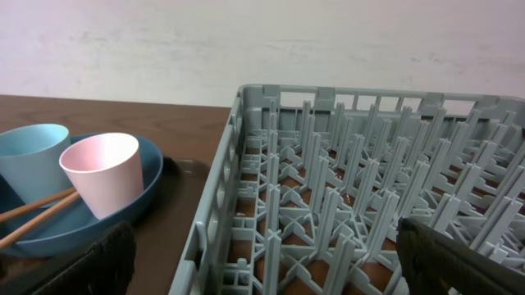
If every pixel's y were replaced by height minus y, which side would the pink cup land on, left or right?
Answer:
Left.
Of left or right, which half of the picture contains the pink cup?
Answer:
Left.
